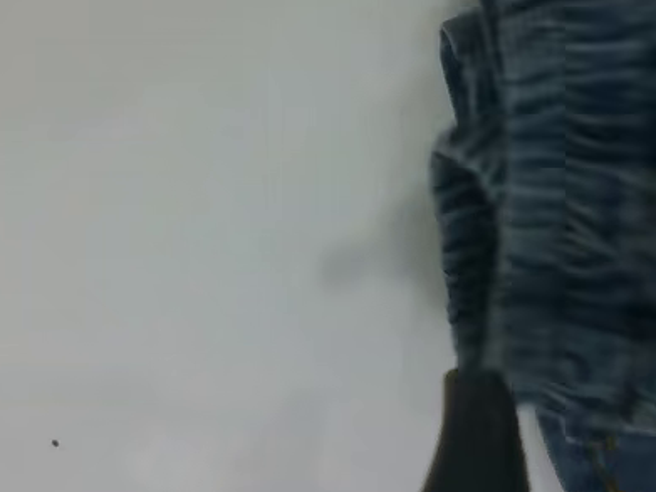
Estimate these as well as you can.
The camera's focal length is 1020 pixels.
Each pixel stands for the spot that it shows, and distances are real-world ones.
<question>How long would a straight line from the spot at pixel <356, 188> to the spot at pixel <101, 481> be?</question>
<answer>about 128mm</answer>
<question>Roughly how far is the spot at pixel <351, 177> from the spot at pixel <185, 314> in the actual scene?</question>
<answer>about 71mm</answer>
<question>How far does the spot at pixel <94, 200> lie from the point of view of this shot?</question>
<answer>about 342mm</answer>
